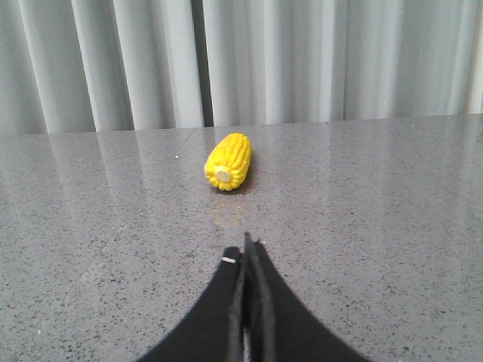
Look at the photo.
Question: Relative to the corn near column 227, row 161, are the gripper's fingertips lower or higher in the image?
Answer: lower

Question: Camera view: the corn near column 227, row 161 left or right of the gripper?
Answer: left

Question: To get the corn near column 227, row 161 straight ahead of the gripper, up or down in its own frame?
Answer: down

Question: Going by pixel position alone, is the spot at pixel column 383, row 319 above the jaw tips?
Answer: no

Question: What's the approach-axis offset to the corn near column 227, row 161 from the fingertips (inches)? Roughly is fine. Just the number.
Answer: 12

